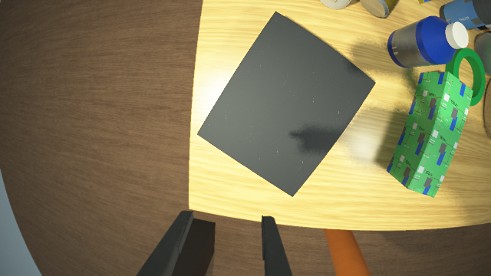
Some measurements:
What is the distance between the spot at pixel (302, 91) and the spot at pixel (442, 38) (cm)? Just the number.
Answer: 19
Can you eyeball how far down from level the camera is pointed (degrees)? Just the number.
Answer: 75
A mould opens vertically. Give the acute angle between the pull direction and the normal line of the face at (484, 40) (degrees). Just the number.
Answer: 90
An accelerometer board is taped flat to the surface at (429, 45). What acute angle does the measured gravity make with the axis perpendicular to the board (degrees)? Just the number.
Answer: 56
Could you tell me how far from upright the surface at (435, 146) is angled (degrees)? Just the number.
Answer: 90
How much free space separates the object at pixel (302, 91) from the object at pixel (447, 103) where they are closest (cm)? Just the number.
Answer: 10
